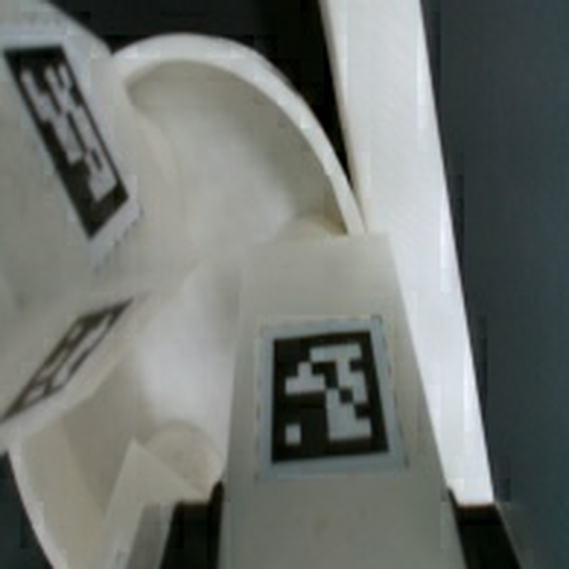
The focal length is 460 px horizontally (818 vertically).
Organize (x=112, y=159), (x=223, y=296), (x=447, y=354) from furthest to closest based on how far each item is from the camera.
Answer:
(x=223, y=296) > (x=447, y=354) > (x=112, y=159)

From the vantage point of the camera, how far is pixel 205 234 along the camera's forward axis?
143mm

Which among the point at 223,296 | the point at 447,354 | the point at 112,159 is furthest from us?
the point at 223,296

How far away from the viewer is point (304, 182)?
0.134 m

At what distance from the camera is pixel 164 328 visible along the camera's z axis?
14.8 cm

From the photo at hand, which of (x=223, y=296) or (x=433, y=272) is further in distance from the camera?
(x=223, y=296)

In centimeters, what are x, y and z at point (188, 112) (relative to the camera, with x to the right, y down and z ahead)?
(-2.8, -2.8, 13.6)

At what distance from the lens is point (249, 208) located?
141mm

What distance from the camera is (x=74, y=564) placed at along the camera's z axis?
0.135m

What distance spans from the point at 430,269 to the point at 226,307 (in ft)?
0.208

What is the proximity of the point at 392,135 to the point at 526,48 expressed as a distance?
5.6cm

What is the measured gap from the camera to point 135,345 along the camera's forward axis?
5.85 inches

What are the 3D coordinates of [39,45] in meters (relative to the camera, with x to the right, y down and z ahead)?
(-0.044, -0.024, 0.085)

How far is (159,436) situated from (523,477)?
0.409ft

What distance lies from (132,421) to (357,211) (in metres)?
0.084

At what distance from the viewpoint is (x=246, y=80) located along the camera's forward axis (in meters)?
0.117

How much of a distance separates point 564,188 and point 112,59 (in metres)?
0.135

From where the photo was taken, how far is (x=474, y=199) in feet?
0.473

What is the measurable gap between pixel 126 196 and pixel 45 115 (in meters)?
0.023

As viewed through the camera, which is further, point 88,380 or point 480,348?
point 480,348

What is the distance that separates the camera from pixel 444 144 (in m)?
0.142

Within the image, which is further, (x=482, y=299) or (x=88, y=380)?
(x=482, y=299)

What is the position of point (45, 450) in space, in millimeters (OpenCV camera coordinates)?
(-69, 27, 137)
